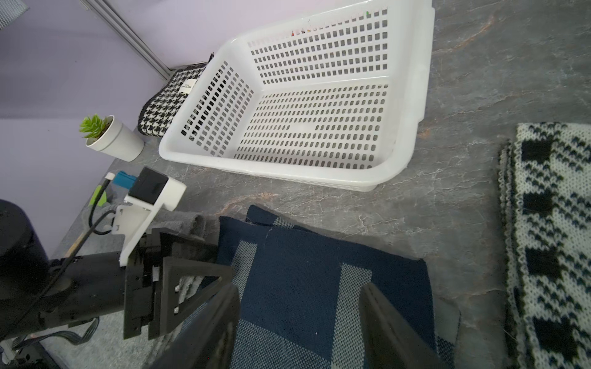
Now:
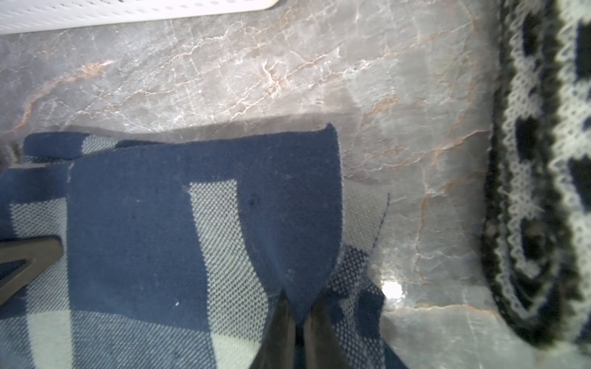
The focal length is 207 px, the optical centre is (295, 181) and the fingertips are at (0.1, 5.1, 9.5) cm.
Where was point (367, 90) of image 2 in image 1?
[420, 244]
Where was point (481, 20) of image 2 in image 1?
[491, 223]
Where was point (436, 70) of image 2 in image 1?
[464, 244]
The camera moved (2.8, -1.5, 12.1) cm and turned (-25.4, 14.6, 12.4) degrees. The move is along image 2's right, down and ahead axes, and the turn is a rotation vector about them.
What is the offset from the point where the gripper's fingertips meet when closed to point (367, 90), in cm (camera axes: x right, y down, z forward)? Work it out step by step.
Match in image 1: (420, 244)
Lens distortion: small, but non-square pixels can throw off triangulation
Estimated depth ~ 12.6 cm
Right of the camera ~ 4.4 cm
Down from the camera ~ -5.2 cm
From the fingertips = (right, down, depth) - fingertips = (4.4, -5.2, 12.6) - (0.1, 5.1, 9.5) = (4.3, -10.3, 3.1) cm
Would closing now pinch that exact spot? no
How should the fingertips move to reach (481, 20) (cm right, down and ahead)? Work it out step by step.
Match in image 1: (491, 223)
Lens distortion: small, but non-square pixels can throw off triangulation
Estimated depth ~ 11.4 cm
Right of the camera ~ 10.3 cm
Down from the camera ~ -8.3 cm
From the fingertips = (right, down, depth) - fingertips = (10.3, -8.3, 11.4) - (0.1, 5.1, 9.5) = (10.2, -13.4, 1.9) cm
Would closing now pinch that exact spot? no
